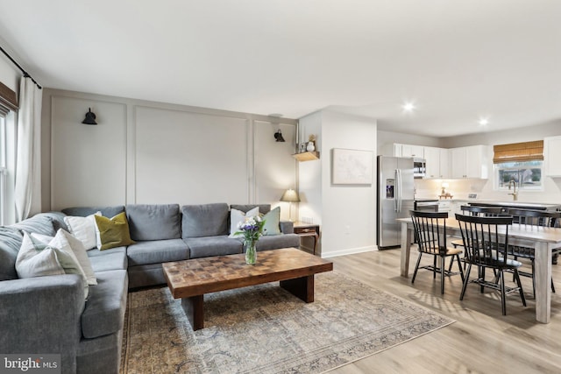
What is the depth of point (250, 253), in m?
2.871
